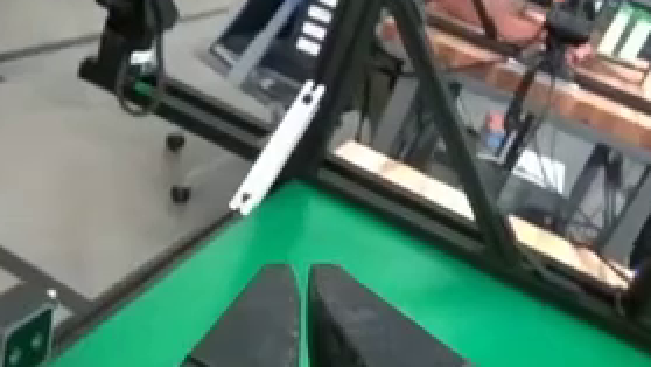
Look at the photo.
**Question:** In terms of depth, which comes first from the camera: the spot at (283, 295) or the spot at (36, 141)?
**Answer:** The spot at (283, 295) sits closer.

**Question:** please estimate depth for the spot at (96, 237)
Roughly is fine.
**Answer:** Depth: 207 cm.

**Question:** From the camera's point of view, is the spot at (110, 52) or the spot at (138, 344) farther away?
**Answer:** The spot at (110, 52) sits farther back.

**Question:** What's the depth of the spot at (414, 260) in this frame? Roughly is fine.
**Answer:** Somewhere near 73 cm.

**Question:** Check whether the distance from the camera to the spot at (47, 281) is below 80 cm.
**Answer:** nope

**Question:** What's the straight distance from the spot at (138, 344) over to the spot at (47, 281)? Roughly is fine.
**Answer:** 145 cm

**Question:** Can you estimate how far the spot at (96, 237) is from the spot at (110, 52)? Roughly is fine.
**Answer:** I'd say 136 cm.

